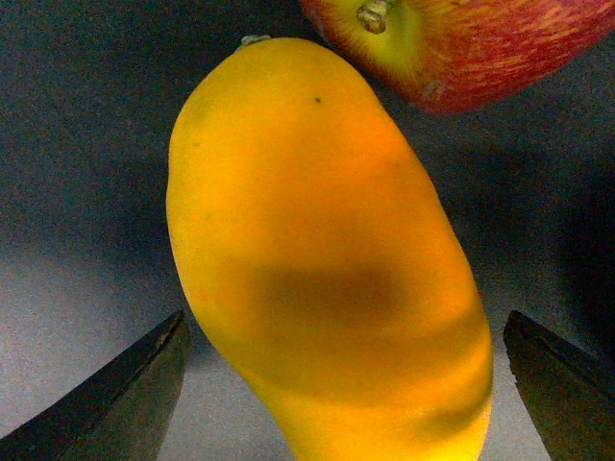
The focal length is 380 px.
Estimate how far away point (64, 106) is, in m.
0.117
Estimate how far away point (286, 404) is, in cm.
7.7
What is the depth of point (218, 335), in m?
0.078
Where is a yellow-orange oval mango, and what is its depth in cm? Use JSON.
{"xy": [327, 241], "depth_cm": 7.2}
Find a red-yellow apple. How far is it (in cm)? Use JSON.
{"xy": [471, 49], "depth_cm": 6.8}
